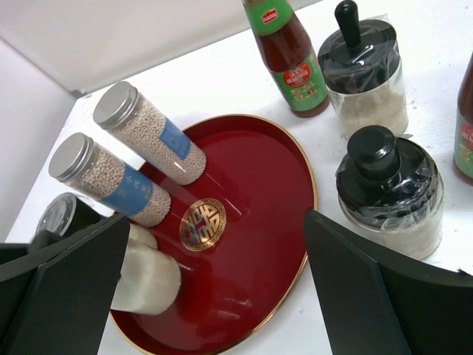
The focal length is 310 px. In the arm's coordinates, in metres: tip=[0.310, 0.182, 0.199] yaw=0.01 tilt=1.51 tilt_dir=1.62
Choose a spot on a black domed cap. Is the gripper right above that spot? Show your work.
Black domed cap: at (372, 147)
Spot straight below the gripper: (322, 300)
Error right in the picture ≈ 0.076 m
Error up in the picture ≈ 0.039 m
Picture right, in the arm's axes = (cos(yaw), sin(yaw)) = (cos(0.01), sin(0.01)) = (1.000, 0.010)
Picture up, in the arm's axes = (-sin(yaw), cos(yaw)) = (-0.010, 1.000)
Move = error right · picture right + error up · picture up = 0.076 · (1.000, 0.010) + 0.039 · (-0.010, 1.000) = (0.076, 0.040) m
New position = tip + move = (0.310, 0.182) + (0.076, 0.040) = (0.386, 0.222) m
Distance to move = √(0.076² + 0.040²) = 0.086 m
Lined up (within 0.02 m)? 0.086 ≥ 0.02, so no
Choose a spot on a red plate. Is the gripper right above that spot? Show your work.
Red plate: at (238, 280)
Spot straight below the gripper: (322, 300)
Error right in the picture ≈ -0.083 m
Error up in the picture ≈ 0.031 m
Picture right, in the arm's axes = (cos(yaw), sin(yaw)) = (cos(0.01), sin(0.01)) = (1.000, 0.010)
Picture up, in the arm's axes = (-sin(yaw), cos(yaw)) = (-0.010, 1.000)
Move = error right · picture right + error up · picture up = -0.083 · (1.000, 0.010) + 0.031 · (-0.010, 1.000) = (-0.083, 0.030) m
New position = tip + move = (0.310, 0.182) + (-0.083, 0.030) = (0.227, 0.212) m
Distance to move = √((-0.083)² + 0.030²) = 0.088 m
Lined up (within 0.02 m)? 0.088 ≥ 0.02, so no
